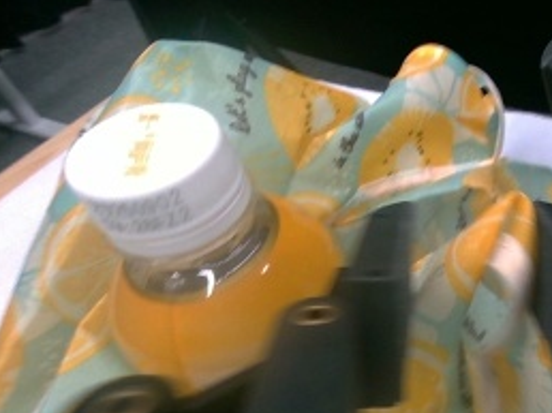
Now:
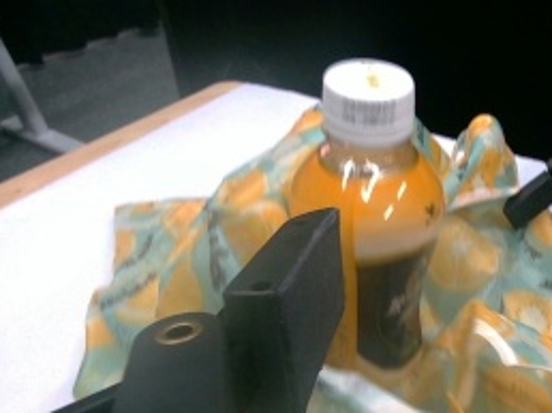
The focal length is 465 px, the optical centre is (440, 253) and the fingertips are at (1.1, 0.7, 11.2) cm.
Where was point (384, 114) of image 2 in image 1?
[166, 213]
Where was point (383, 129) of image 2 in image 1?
[183, 228]
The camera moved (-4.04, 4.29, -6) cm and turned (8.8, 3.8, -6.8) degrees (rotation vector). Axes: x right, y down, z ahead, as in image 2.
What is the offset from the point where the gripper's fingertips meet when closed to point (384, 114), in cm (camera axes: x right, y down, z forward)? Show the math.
Same point in image 1: (166, 213)
Lens distortion: small
Corrected for the turn = (166, 213) rotated by (-8.8, -3.8, 6.8) degrees = (128, 249)
Disparity in x = 128 - 384 = -256 px
Pixels from centre = 128 - 440 = -312 px
Depth = (focal length · move right - pixels from centre · move ahead) / disparity = (465 · (-4.04) - (-312) · (-6)) / (-256) = (-1878.6 - 1872) / (-256) = -3750.6 / (-256) = 14.7 cm
Right of the camera = (x - centre x) · depth / focal length = (384 - 440) · 14.7 / 465 = -1.8 cm
Down from the camera = (y - centre y) · depth / focal length = (114 - 253) · 14.7 / 465 = -4.4 cm
Offset = (right, down, depth) - fingertips = (-1.8, -4.4, 14.7) - (1.1, 0.7, 11.2) = (-2.9, -5.1, 3.5) cm
Would the fingertips close on that exact spot? no
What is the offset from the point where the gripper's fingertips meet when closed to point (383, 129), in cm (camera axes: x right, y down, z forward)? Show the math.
Same point in image 1: (183, 228)
Lens distortion: small
Corrected for the turn = (183, 228) rotated by (-8.8, -3.8, 6.8) degrees = (142, 266)
Disparity in x = 142 - 383 = -241 px
Pixels from centre = 142 - 440 = -298 px
Depth = (focal length · move right - pixels from centre · move ahead) / disparity = (465 · (-4.04) - (-298) · (-6)) / (-241) = (-1878.6 - 1788) / (-241) = -3666.6 / (-241) = 15.2 cm
Right of the camera = (x - centre x) · depth / focal length = (383 - 440) · 15.2 / 465 = -1.9 cm
Down from the camera = (y - centre y) · depth / focal length = (129 - 253) · 15.2 / 465 = -4.1 cm
Offset = (right, down, depth) - fingertips = (-1.9, -4.1, 15.2) - (1.1, 0.7, 11.2) = (-3.0, -4.8, 4.0) cm
Would the fingertips close on that exact spot? no
